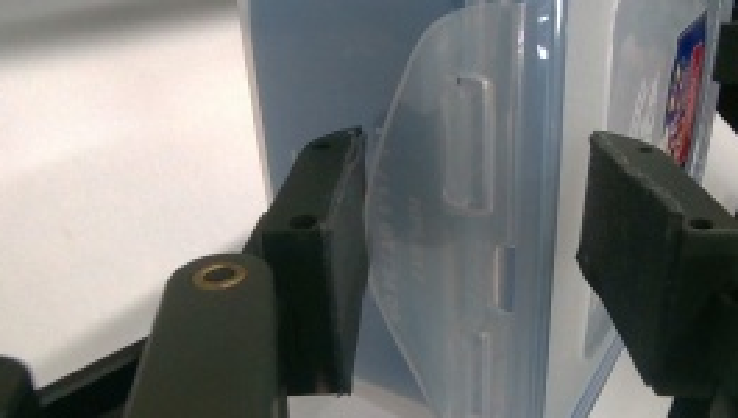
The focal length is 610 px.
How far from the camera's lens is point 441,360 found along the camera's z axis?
0.140 m

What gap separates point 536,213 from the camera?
0.106 meters

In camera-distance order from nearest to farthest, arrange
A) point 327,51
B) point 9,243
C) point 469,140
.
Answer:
point 469,140 → point 327,51 → point 9,243

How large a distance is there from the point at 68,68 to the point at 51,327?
0.089 metres

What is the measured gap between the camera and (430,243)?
0.417ft

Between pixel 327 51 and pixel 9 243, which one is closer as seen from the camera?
pixel 327 51

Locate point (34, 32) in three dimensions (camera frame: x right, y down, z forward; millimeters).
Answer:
(-108, -58, 209)

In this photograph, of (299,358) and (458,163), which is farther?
(458,163)

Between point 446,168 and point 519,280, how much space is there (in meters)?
0.025

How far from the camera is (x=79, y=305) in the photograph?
0.172 m

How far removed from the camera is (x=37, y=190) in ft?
0.598

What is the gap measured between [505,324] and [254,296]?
0.207 feet

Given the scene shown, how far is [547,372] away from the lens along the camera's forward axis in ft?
0.419

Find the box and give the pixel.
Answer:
(516, 71)

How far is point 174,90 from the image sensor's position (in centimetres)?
22.5

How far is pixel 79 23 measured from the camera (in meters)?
0.219

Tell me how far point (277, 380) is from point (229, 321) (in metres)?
0.011

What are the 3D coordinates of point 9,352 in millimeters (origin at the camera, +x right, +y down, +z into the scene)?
(-87, 35, 158)
